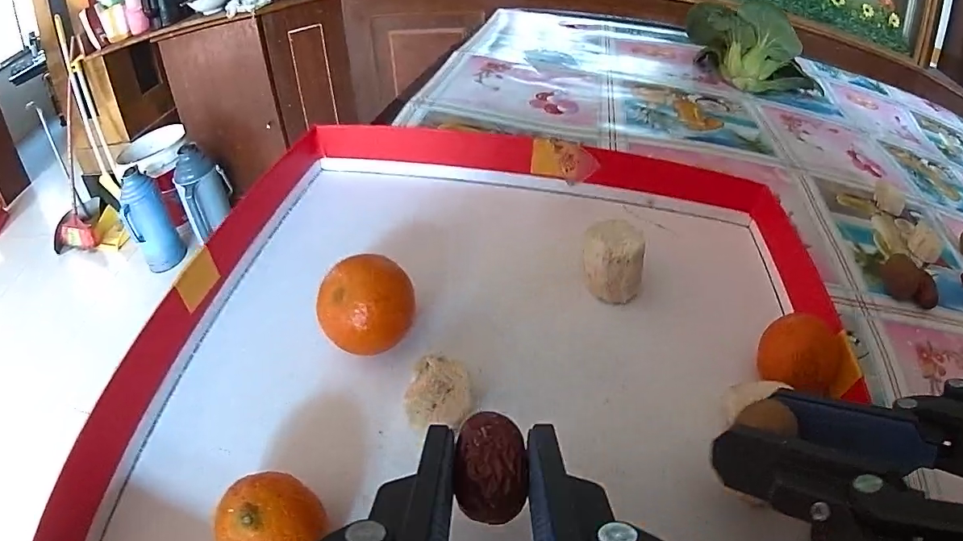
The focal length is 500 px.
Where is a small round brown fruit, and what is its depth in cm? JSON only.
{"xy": [489, 482], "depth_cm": 10.9}
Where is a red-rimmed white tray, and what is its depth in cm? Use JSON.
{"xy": [230, 384], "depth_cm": 16.4}
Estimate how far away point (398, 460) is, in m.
0.148
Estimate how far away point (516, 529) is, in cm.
13.3
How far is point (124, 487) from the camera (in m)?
0.131
